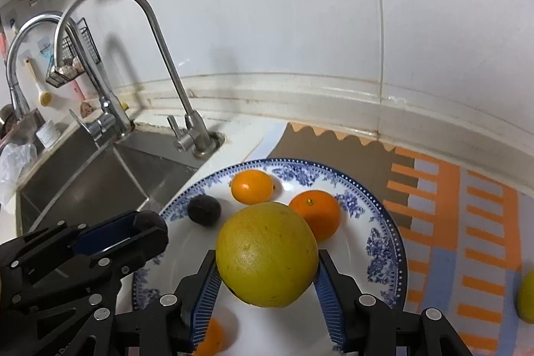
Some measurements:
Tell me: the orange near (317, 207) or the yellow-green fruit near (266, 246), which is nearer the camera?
yellow-green fruit

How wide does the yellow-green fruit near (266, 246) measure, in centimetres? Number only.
4

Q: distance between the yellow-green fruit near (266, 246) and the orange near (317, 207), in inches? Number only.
3

